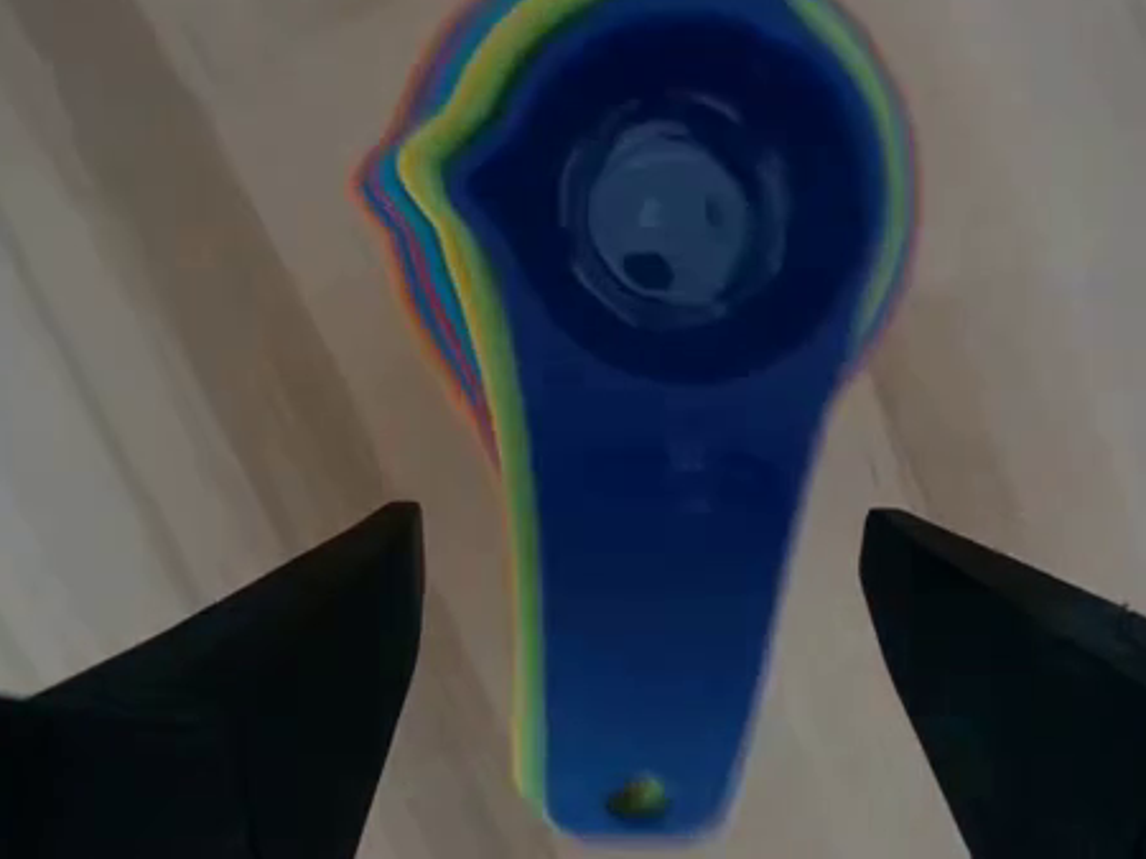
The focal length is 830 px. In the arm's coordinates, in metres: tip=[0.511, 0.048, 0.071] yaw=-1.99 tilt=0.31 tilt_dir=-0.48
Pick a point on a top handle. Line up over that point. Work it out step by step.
Top handle: at (650, 630)
Where the gripper would land: (661, 544)
Error right in the image ≈ -0.001 m
Error up in the image ≈ -0.012 m
Image right, in the arm's axes = (cos(yaw), sin(yaw)) = (cos(-1.99), sin(-1.99)) = (-0.407, -0.913)
Image up, in the arm's axes = (-sin(yaw), cos(yaw)) = (0.913, -0.407)
Move = error right · image right + error up · image up = -0.001 · (-0.407, -0.913) + (-0.012) · (0.913, -0.407) = (-0.011, 0.006) m
New position = tip + move = (0.511, 0.048) + (-0.011, 0.006) = (0.500, 0.054) m
Length of the move = √((-0.011)² + 0.006²) = 0.013 m
Lined up before the move (within 0.02 m)? 0.013 < 0.02, so yes
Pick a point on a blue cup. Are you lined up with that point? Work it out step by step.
Blue cup: at (663, 197)
Where the gripper would land: (661, 544)
Error right in the image ≈ 0.001 m
Error up in the image ≈ 0.050 m
Image right, in the arm's axes = (cos(yaw), sin(yaw)) = (cos(-1.99), sin(-1.99)) = (-0.407, -0.913)
Image up, in the arm's axes = (-sin(yaw), cos(yaw)) = (0.913, -0.407)
Move = error right · image right + error up · image up = 0.001 · (-0.407, -0.913) + 0.050 · (0.913, -0.407) = (0.045, -0.021) m
New position = tip + move = (0.511, 0.048) + (0.045, -0.021) = (0.556, 0.027) m
Length of the move = √(0.045² + (-0.021)²) = 0.050 m
Lined up (within 0.02 m)? 0.050 ≥ 0.02, so no
